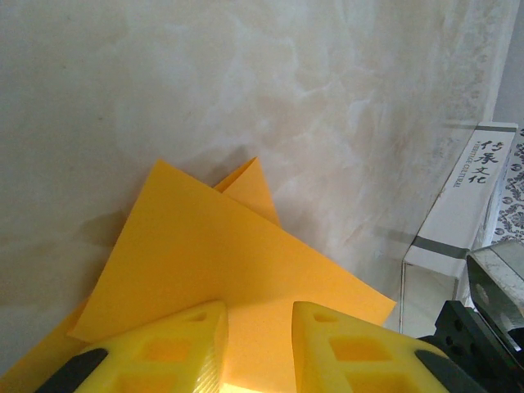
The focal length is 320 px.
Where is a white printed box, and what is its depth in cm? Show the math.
Location: (443, 241)
Edges: (444, 186), (487, 204)
Apparent size = sqrt((487 - 444)**2 + (204 - 186)**2) = 47 px
True size ~ 4.1 cm
Distance from the camera = focal length * true size / apparent size = 320 * 4.1 / 47 = 27.9 cm
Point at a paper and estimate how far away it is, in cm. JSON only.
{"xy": [191, 247], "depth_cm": 7.9}
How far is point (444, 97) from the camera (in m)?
0.250
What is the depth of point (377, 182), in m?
0.177
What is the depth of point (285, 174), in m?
0.109
